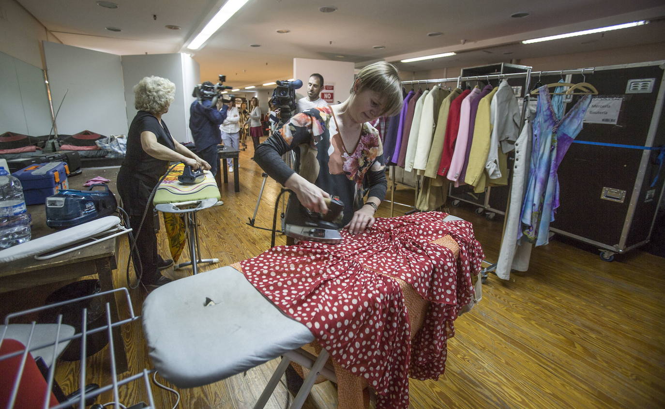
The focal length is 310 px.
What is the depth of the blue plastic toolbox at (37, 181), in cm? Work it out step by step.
Opposite edges: (23, 191), (68, 169)
Actual size ≈ 27.2 cm
Apparent size = sqrt((68 - 23)^2 + (191 - 169)^2) = 50 px
Distance from the camera = focal length * actual size / apparent size = 310 * 27.2 / 50 = 168.6 cm
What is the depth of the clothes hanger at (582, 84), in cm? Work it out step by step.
Opposite edges: (567, 91), (598, 91)
Actual size ≈ 19.9 cm
Apparent size = 598 - 567 = 31 px
Distance from the camera = focal length * actual size / apparent size = 310 * 19.9 / 31 = 199.0 cm
